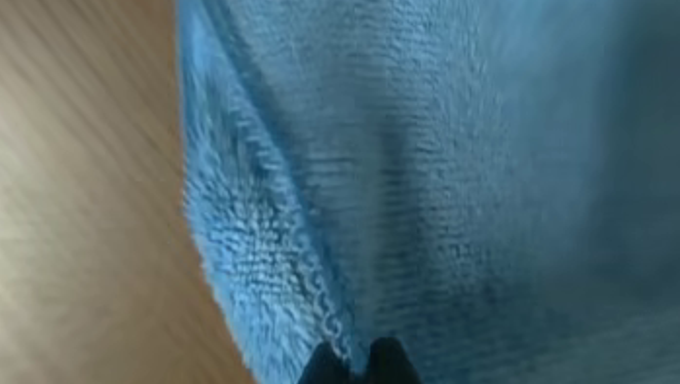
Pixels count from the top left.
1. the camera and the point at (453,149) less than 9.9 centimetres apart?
Nope
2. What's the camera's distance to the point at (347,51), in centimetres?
Around 15.9 centimetres
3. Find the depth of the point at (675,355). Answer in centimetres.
Around 18.1 centimetres
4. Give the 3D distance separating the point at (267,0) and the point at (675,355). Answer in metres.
Around 0.150 metres
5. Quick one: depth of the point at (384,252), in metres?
Around 0.163 metres
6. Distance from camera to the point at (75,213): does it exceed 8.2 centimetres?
Yep
